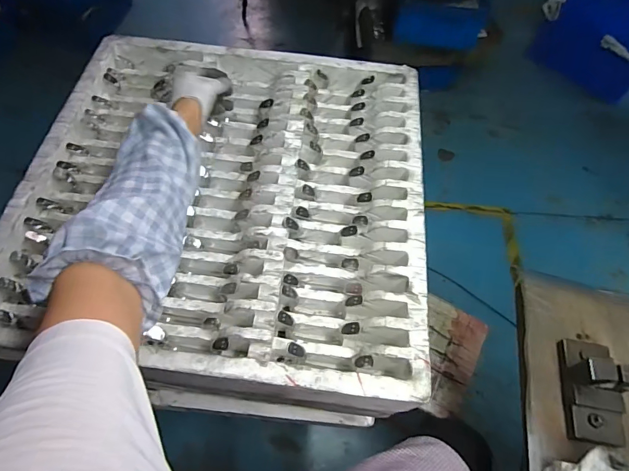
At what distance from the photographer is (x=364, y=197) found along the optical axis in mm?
579

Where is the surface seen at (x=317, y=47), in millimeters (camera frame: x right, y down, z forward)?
(15, -1123, 2465)

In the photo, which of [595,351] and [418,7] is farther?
[418,7]

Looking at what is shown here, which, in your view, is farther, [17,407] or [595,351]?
[595,351]

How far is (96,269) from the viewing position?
13.17 inches

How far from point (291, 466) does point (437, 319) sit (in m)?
0.61

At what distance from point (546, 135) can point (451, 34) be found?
25.05 inches

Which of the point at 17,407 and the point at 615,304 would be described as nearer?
the point at 17,407

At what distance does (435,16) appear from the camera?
1.82 m

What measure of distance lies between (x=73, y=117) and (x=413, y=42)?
64.52 inches

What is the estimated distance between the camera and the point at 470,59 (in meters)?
1.89

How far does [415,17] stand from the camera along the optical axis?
181.2cm

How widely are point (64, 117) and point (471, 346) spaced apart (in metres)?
0.97

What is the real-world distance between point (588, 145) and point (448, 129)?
0.61 meters

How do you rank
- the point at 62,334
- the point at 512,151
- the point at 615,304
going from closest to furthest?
the point at 62,334
the point at 615,304
the point at 512,151

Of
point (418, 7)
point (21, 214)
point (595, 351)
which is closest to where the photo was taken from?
point (21, 214)

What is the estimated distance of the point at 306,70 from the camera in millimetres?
704

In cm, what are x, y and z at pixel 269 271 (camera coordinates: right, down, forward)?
(-5.6, 4.5, 50.6)

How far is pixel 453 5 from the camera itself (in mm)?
1795

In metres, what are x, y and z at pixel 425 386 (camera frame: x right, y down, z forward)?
(0.117, 0.162, 0.442)

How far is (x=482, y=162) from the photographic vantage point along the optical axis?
2045 millimetres

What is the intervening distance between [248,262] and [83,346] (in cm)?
26.9

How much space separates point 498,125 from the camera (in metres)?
1.99
